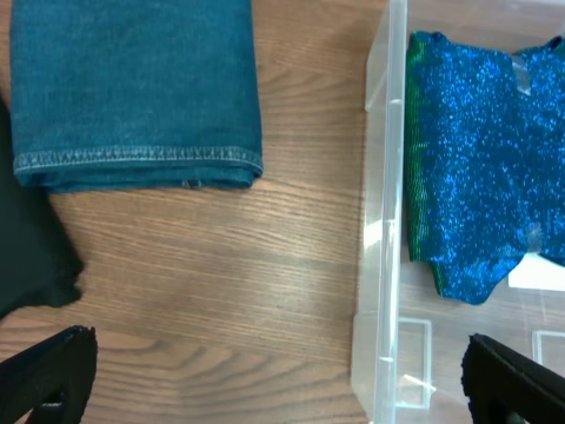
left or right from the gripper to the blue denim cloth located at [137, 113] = Left
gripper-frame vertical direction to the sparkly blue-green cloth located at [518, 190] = Down
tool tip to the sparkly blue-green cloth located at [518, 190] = 33 cm
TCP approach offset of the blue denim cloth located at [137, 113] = 25 cm
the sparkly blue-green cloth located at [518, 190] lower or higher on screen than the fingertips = Higher
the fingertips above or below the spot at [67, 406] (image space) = Above
